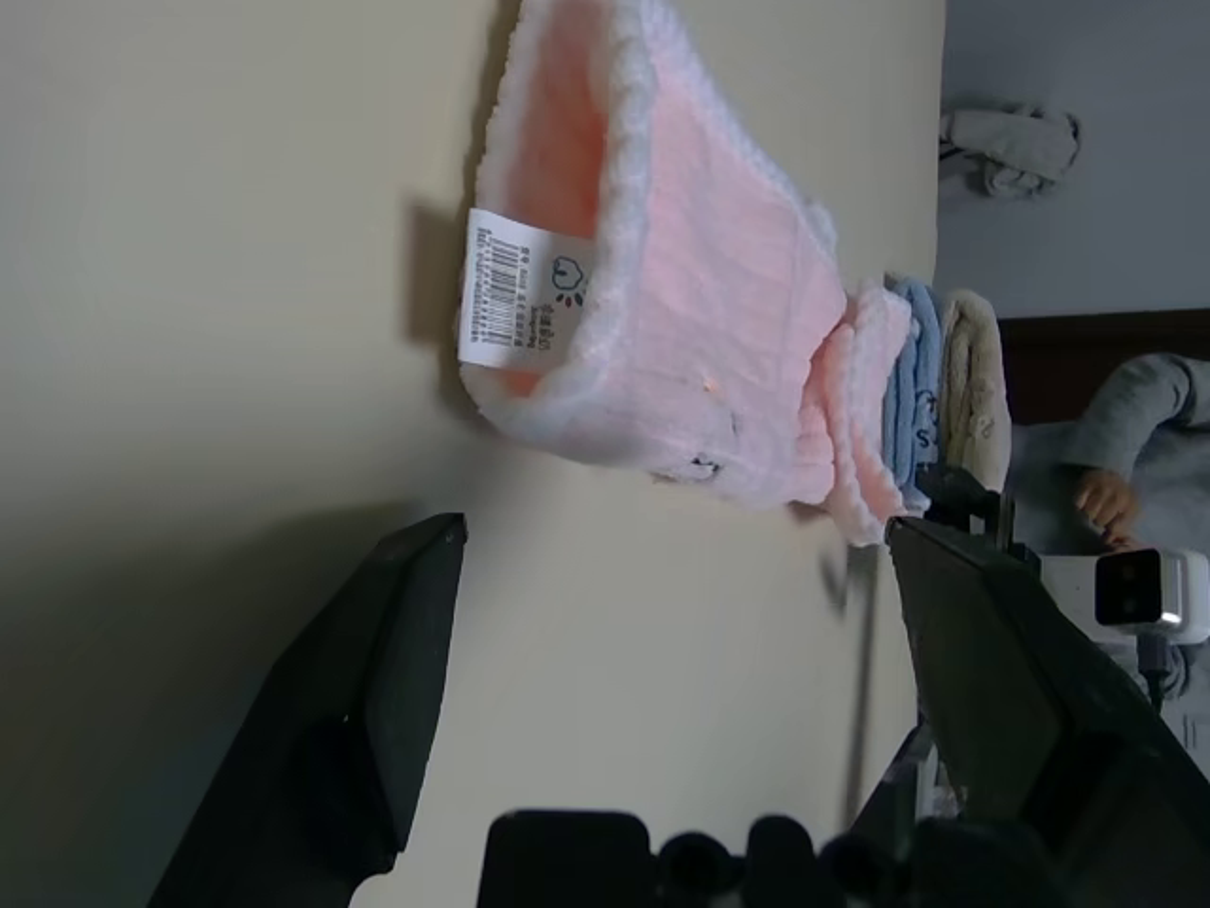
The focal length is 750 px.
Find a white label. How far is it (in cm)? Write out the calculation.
Location: (524, 292)
Endpoints: (511, 369), (533, 227)
Span in the image = √((533 - 511)² + (369 - 227)²) = 144 px
True span ≈ 2.7 cm
Depth = focal length · true span / span in the image = 750 · 2.7 / 144 = 14.1 cm
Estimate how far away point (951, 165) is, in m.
2.220
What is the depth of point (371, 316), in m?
0.119
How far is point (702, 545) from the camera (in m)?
0.251
